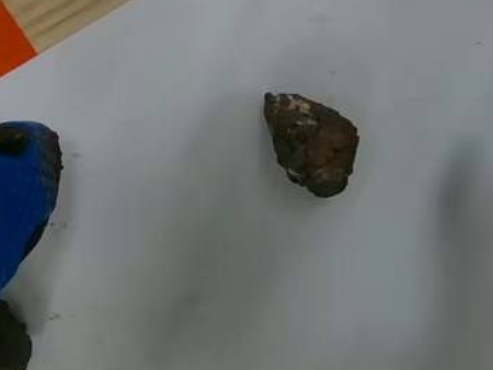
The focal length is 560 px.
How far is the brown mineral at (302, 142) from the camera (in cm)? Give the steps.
Real size ≈ 2.0 cm
Edge pixels: (270, 130), (353, 163)
Size in the image = sqrt((353 - 270)^2 + (163 - 130)^2) = 89 px
Distance = focal length * real size / size in the image = 560 * 2.0 / 89 = 12.6 cm
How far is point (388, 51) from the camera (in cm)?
13.5
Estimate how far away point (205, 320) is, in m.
0.153
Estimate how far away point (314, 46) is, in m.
0.132
